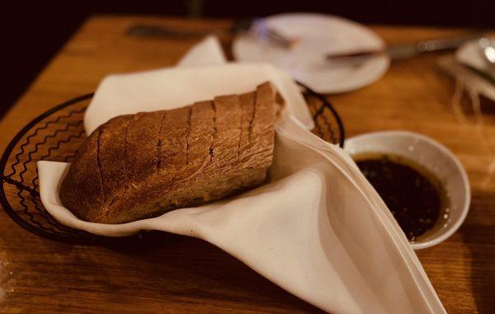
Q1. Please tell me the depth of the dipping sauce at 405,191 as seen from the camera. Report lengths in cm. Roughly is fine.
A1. 38 centimetres.

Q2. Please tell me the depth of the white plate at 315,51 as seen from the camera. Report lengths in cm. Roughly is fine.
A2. 54 centimetres.

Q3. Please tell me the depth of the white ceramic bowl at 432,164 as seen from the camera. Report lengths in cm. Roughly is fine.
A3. 39 centimetres.

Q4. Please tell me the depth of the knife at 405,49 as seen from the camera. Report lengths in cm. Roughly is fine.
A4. 53 centimetres.

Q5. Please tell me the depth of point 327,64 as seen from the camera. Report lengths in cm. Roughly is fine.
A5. 52 centimetres.

